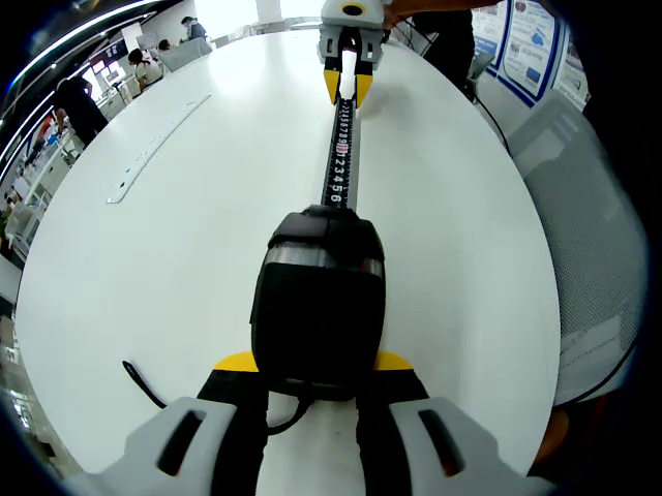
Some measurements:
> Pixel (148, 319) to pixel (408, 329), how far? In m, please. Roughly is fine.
0.21
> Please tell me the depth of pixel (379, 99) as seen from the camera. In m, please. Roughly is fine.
0.29
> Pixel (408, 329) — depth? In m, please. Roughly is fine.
0.14
